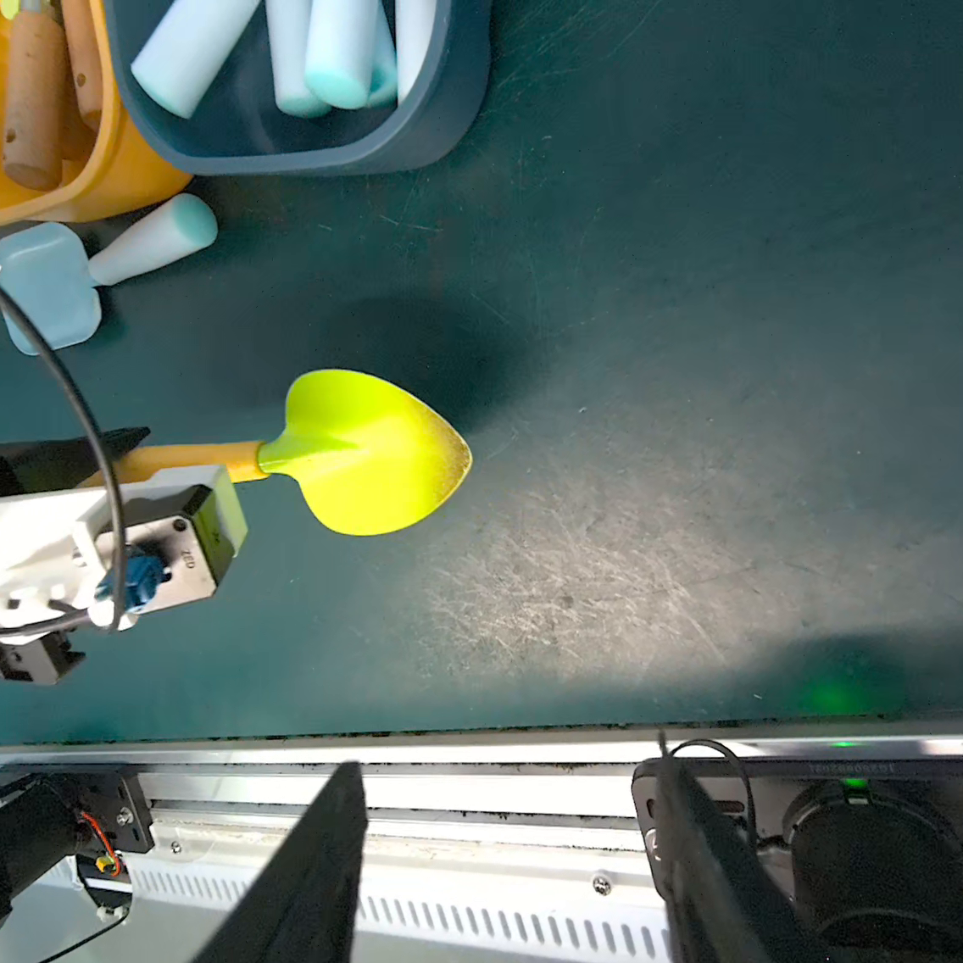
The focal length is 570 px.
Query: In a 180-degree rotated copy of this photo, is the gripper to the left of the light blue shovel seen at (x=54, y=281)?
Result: yes
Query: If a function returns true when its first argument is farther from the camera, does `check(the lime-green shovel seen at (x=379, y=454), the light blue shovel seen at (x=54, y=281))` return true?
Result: no
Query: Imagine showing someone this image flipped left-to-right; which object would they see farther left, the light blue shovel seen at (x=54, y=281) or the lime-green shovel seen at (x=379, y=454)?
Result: the lime-green shovel
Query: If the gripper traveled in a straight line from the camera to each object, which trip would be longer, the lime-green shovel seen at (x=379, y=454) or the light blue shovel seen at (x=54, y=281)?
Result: the light blue shovel
